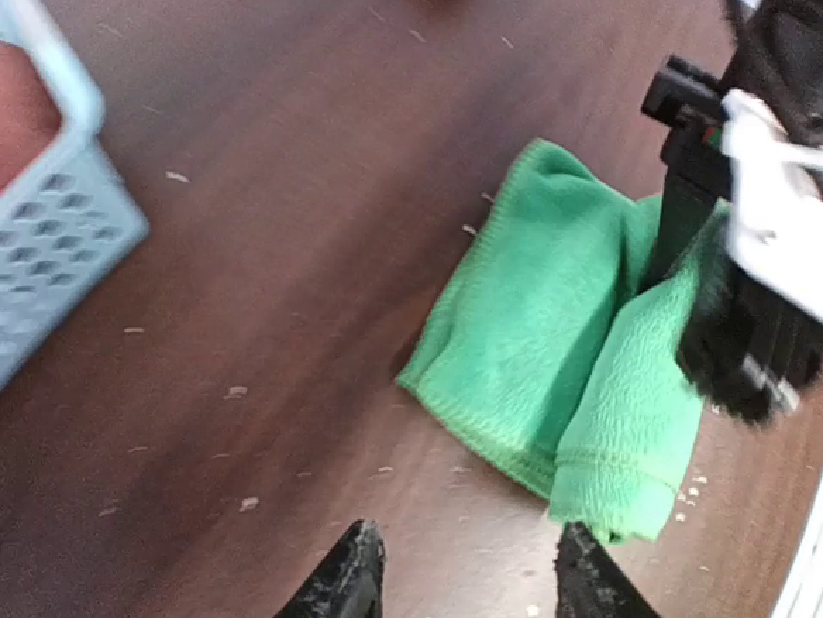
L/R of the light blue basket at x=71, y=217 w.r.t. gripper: Left
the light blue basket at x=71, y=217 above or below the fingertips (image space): Above
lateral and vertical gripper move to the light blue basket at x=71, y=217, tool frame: Left: 15.3cm, up: 5.8cm
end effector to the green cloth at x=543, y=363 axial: 10.3cm
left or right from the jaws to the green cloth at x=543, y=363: Right
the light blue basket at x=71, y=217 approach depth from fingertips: 7.4cm
